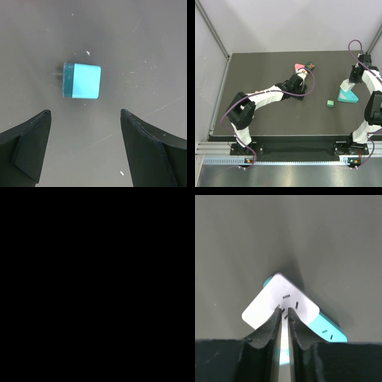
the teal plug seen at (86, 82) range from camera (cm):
18
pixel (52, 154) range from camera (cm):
22
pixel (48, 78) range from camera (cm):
20
